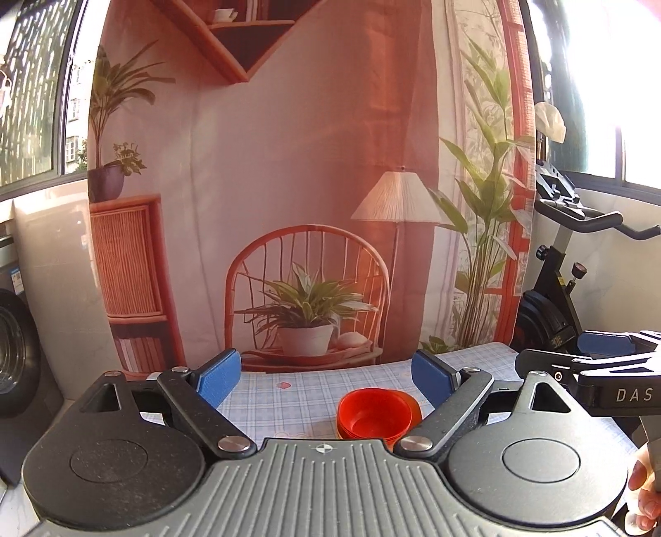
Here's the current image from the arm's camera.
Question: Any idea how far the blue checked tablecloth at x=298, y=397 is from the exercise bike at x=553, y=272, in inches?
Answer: About 37.3 inches, straight-line.

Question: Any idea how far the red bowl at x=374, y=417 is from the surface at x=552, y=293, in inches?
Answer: About 33.0 inches, straight-line.

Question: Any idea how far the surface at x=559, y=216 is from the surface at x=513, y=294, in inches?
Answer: About 13.7 inches, straight-line.

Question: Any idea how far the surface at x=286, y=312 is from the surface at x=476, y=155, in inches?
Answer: About 26.6 inches, straight-line.

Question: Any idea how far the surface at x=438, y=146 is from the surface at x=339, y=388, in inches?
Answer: About 25.3 inches, straight-line.

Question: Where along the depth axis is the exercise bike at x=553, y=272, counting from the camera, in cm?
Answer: Roughly 87.8 centimetres.

